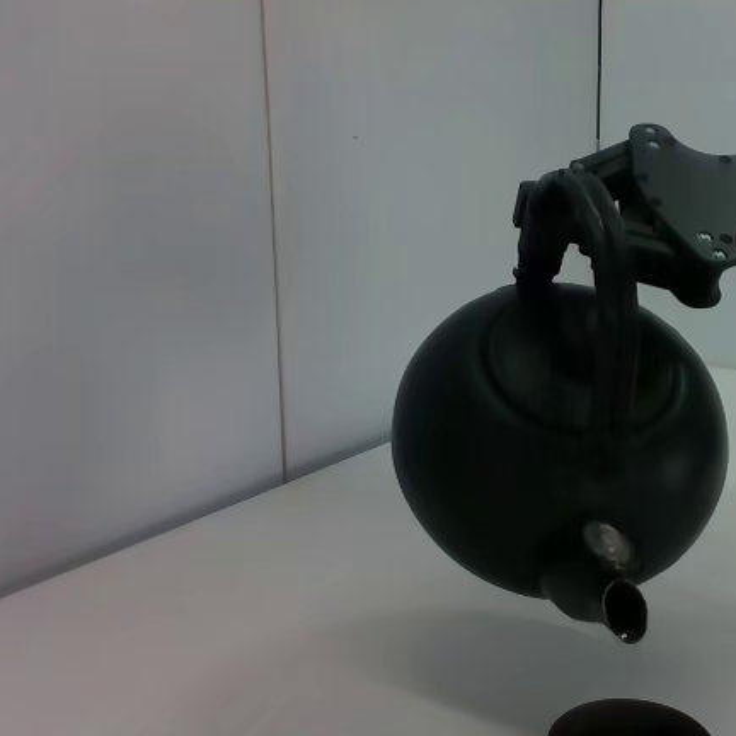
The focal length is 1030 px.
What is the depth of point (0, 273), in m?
0.490
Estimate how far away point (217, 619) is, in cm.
46.8
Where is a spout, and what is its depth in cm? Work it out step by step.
Location: (586, 592)
Endpoints: (583, 621), (614, 572)
Apparent span = sqrt((614 - 583)^2 + (621 - 572)^2) = 58 px
Real span: about 1.8 cm
Distance from the camera = focal length * real span / apparent span = 1030 * 1.8 / 58 = 32.0 cm
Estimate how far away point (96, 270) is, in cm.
53.1
